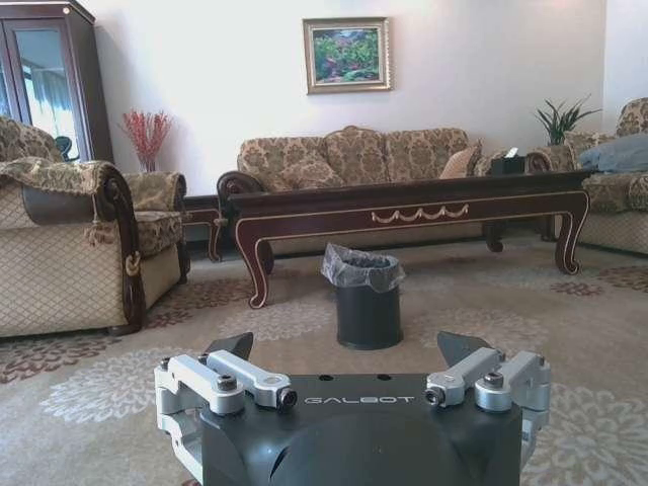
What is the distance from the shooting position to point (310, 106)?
3.717 m

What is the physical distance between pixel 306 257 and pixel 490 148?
2261 millimetres

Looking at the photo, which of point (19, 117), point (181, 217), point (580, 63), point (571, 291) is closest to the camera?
point (571, 291)

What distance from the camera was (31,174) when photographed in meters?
1.314

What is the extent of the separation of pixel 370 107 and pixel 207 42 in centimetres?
158.1

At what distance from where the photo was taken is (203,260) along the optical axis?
317.3cm

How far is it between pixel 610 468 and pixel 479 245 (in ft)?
7.652

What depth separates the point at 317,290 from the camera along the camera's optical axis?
2.052 metres

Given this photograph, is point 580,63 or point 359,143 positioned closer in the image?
point 359,143

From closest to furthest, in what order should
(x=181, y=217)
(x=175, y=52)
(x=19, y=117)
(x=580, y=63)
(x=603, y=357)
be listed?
(x=603, y=357) < (x=181, y=217) < (x=19, y=117) < (x=175, y=52) < (x=580, y=63)

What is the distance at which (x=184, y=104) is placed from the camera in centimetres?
359.6

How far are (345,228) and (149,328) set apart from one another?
926 mm

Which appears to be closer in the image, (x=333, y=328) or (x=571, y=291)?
(x=333, y=328)

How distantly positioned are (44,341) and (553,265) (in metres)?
2.437

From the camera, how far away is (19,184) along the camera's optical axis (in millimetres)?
1300

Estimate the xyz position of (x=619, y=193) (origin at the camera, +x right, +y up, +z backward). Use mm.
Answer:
(1592, 300, -2157)

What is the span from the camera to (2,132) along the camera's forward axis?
1.811 m

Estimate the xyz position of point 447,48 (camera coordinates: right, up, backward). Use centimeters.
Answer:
(114.3, 190.4, -376.2)

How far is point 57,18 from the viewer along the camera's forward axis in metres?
3.010

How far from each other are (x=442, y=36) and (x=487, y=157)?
1477mm

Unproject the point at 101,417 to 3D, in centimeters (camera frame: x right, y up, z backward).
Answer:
(-56.1, -42.2, -99.1)

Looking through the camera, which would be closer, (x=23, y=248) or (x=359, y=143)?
(x=23, y=248)

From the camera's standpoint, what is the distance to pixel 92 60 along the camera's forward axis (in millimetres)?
3338
